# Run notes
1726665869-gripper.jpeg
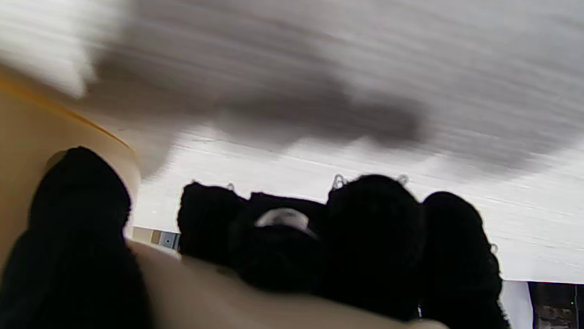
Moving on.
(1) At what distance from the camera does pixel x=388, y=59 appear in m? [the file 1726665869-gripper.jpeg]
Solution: 0.069
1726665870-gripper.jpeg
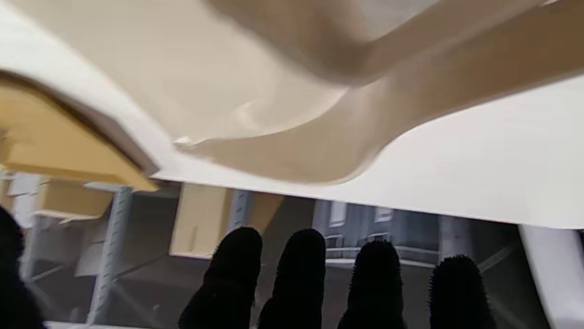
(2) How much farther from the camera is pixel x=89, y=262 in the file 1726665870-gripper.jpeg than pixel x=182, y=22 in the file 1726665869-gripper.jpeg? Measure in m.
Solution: 0.647
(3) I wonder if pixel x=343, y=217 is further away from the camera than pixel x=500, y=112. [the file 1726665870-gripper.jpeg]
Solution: Yes.
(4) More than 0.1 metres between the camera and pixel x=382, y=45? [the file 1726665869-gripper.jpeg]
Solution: No.
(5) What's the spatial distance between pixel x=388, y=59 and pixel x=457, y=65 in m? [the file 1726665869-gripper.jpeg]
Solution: 0.012
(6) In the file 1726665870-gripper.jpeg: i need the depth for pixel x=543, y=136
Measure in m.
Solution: 0.250
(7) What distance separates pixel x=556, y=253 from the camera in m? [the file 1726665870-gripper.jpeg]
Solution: 0.589
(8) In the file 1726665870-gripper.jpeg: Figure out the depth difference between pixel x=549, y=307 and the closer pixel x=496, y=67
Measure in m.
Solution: 0.393
